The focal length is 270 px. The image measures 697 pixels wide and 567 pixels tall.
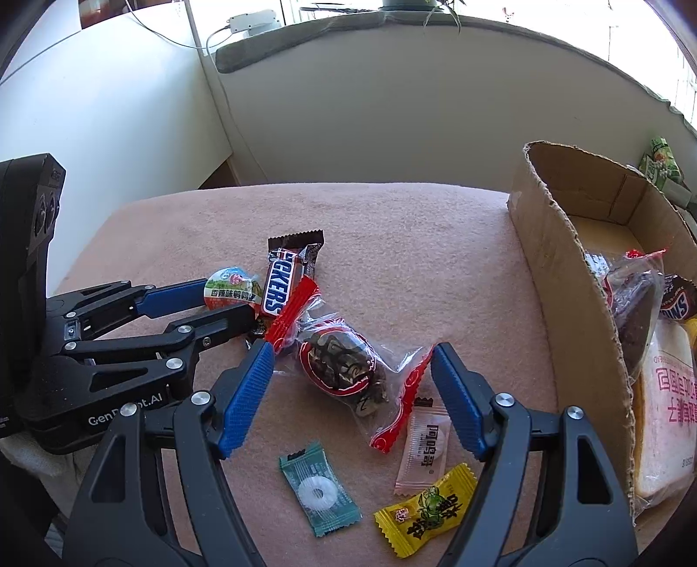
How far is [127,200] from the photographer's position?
0.38 metres

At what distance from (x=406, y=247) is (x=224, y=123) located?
0.69 meters

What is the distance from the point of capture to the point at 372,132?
55.2cm

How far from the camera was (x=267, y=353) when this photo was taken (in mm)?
107

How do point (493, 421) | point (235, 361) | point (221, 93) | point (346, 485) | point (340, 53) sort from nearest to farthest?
point (493, 421) < point (346, 485) < point (235, 361) < point (340, 53) < point (221, 93)

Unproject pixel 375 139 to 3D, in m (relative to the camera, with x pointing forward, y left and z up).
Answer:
(0.566, -0.059, 0.315)

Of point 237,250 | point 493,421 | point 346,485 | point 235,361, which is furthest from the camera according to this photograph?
point 237,250

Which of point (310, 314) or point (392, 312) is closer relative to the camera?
point (310, 314)

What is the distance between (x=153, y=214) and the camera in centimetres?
27.7

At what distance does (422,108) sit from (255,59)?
40.2cm

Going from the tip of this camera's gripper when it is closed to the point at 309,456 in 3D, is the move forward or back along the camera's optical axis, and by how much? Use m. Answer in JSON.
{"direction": "back", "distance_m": 0.024}

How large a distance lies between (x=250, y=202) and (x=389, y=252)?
153mm

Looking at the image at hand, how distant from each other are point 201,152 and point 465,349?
71.0cm

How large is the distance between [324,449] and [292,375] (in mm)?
44

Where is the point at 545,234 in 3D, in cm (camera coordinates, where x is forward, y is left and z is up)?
(11.7, -10.6, 2.2)

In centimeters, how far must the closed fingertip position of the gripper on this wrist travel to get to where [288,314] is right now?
3.6

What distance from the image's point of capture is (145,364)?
0.247 ft

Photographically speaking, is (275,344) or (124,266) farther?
(124,266)

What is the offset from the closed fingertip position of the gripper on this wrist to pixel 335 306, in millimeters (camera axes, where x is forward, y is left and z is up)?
(31, 10, 18)

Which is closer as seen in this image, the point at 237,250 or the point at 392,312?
the point at 392,312

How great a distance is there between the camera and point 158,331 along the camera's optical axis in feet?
0.54

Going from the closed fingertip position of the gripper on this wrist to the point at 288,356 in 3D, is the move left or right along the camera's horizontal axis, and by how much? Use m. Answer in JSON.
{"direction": "left", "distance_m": 0.034}

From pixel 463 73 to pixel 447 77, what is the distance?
3.6 cm

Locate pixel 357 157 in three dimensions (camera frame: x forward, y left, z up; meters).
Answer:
(0.613, -0.018, 0.288)

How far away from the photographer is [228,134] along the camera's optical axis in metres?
0.62

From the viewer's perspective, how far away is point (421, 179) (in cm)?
62.6

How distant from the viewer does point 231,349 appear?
151mm
